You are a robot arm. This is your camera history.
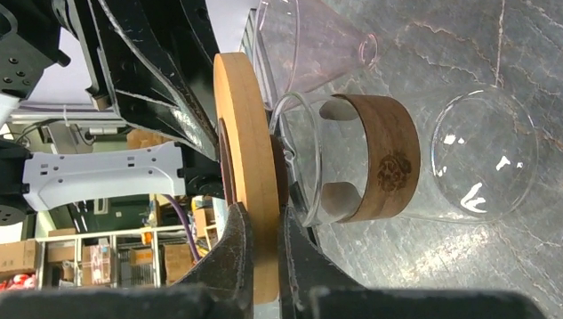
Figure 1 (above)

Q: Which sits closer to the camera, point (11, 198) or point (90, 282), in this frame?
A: Going with point (11, 198).
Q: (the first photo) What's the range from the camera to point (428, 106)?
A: Maybe 11.6 inches.
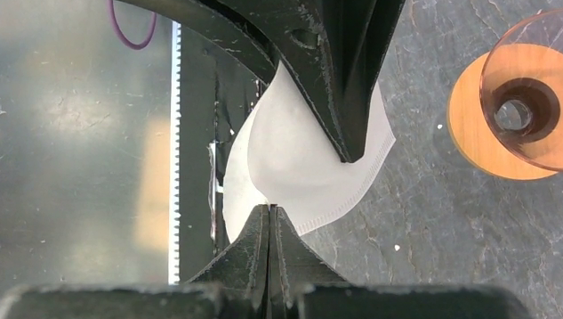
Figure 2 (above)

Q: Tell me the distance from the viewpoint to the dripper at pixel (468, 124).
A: Depth: 13.3 inches.
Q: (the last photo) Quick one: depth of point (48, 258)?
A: Point (48, 258) sits about 22.0 inches away.
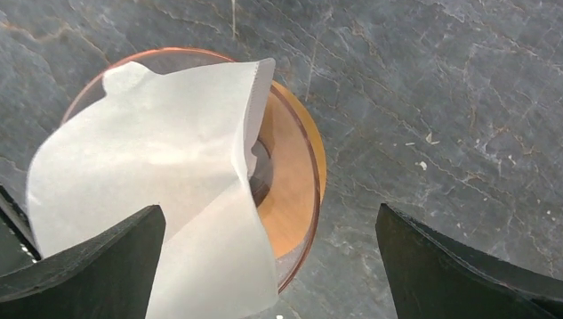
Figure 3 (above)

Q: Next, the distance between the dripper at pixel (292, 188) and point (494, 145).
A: Approximately 8.9 inches.
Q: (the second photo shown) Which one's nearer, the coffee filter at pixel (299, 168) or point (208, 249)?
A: The closer one is the coffee filter at pixel (299, 168).
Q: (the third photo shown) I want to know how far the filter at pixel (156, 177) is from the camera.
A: About 5.3 inches from the camera.
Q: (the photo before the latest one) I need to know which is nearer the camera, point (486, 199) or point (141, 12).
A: Going with point (486, 199).
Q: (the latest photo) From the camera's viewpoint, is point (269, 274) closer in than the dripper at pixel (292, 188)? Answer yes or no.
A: yes
